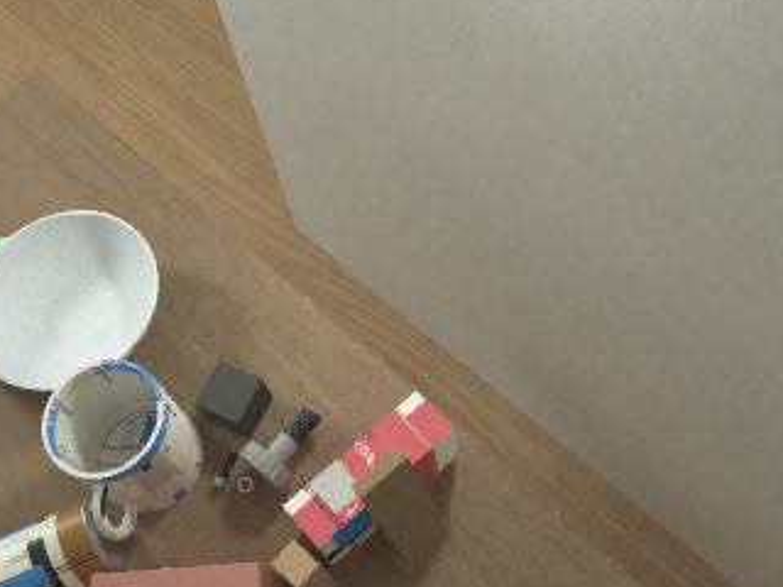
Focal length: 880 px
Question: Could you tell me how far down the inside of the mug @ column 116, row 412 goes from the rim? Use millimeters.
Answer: 103 mm

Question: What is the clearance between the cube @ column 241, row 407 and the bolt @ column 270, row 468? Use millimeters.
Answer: 14 mm

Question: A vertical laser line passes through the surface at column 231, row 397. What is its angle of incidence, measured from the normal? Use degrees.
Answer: 0°

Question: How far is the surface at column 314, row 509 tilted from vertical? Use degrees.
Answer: 90°

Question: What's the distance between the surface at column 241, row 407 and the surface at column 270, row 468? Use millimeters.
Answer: 61 mm

